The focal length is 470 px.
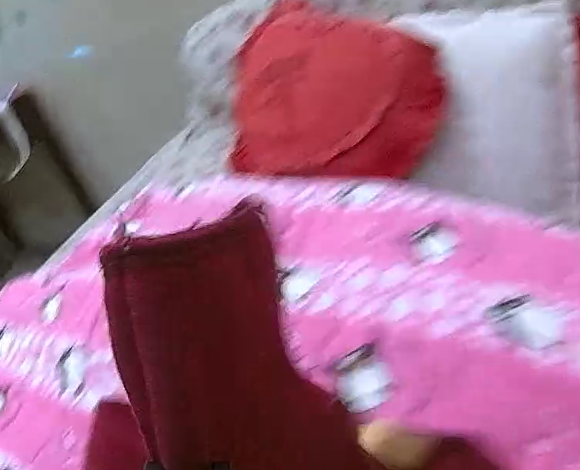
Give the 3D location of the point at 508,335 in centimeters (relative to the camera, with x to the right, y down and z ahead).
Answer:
(13.5, 5.2, 26.4)

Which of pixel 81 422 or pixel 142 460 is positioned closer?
pixel 142 460

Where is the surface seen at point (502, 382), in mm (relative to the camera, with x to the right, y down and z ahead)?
(126, 75, 246)

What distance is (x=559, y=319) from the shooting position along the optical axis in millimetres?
262

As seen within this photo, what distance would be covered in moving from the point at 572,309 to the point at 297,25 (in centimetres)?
65.8

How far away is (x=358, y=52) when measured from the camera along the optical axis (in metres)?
0.657

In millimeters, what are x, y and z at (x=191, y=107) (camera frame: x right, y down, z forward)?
(-215, -305, 1078)

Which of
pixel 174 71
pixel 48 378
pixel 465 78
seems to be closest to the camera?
pixel 48 378

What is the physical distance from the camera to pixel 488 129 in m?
0.623

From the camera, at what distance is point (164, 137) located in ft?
5.244

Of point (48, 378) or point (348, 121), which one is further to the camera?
point (348, 121)

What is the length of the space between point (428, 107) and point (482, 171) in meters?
0.112

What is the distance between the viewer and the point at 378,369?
0.917ft

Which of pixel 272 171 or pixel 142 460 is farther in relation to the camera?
pixel 272 171

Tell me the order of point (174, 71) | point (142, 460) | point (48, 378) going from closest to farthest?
point (142, 460)
point (48, 378)
point (174, 71)

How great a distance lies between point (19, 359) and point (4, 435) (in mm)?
105

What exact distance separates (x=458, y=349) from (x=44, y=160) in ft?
6.341

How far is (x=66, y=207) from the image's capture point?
6.472ft

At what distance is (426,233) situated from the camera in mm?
380

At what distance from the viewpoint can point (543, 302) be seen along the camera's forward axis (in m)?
0.281

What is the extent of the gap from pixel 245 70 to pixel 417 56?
0.360 metres

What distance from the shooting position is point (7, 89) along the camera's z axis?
63.94 inches

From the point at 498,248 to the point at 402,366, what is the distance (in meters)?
0.135
